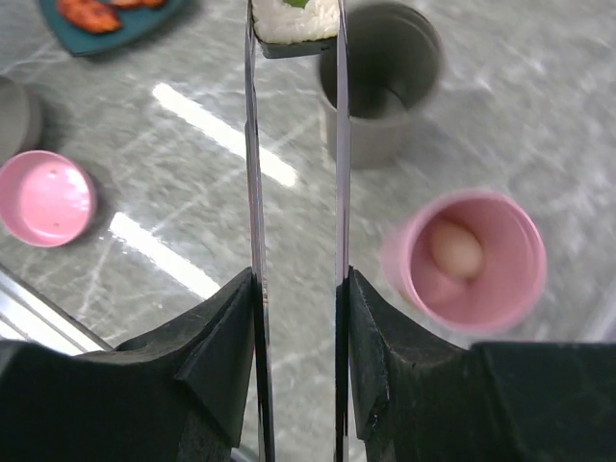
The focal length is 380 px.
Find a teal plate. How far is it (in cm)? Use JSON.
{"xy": [140, 21], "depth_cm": 46.0}
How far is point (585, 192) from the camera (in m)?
0.433
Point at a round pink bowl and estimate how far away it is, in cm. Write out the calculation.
Position in the image: (48, 197)
Endpoints: (48, 152), (48, 246)
Size in the image = 246 - 152 = 94 px
Actual size ~ 11.1 cm
Depth = focal length * actual size / size in the image = 380 * 11.1 / 94 = 44.9 cm
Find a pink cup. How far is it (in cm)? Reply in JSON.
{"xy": [488, 303], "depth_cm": 33.6}
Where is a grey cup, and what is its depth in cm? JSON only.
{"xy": [395, 43], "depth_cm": 34.1}
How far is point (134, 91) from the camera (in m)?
0.472
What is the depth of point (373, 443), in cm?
7.2
